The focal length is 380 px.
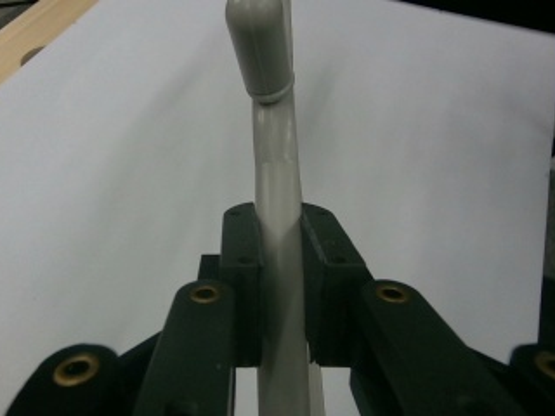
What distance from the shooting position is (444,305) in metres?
0.267

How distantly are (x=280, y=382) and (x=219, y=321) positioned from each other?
0.095 feet

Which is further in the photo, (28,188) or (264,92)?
(28,188)

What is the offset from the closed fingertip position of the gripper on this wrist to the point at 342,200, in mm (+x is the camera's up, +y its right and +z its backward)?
(13, 51, -191)

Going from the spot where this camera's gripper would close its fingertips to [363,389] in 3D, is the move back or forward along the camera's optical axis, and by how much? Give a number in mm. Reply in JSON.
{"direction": "back", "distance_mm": 43}

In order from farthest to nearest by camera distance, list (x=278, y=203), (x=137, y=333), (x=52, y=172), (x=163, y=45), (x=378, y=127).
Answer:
1. (x=163, y=45)
2. (x=378, y=127)
3. (x=52, y=172)
4. (x=137, y=333)
5. (x=278, y=203)

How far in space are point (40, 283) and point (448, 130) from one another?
0.356 metres

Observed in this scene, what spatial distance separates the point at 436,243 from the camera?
29.2 centimetres

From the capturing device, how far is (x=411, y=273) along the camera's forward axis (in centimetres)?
27.8

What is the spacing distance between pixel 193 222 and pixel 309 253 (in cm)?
20.5

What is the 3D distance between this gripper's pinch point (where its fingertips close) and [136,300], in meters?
0.176

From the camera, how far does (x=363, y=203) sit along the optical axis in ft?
0.999

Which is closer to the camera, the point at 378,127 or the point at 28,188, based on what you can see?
the point at 28,188

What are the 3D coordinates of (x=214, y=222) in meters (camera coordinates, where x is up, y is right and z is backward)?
(-0.011, -0.049, -0.284)

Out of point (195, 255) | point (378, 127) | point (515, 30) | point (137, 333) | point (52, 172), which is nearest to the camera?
point (137, 333)

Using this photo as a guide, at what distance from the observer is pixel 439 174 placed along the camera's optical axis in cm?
32.6

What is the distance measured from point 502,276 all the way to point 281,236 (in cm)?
24.5

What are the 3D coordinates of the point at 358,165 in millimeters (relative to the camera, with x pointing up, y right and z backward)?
(36, 67, -323)

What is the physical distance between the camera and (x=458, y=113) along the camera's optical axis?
36.5 centimetres

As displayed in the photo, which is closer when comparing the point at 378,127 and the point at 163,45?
the point at 378,127

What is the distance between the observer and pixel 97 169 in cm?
29.9

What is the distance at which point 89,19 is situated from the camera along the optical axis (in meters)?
0.396

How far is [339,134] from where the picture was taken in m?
0.340

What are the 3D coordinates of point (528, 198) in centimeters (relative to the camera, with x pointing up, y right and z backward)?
(0.8, 20.1, -32.0)

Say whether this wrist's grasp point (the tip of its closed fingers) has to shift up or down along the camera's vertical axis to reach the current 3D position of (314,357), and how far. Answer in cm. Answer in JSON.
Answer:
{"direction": "down", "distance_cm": 2.5}

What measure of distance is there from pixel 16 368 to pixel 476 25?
1.754ft

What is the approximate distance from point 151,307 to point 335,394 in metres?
0.129
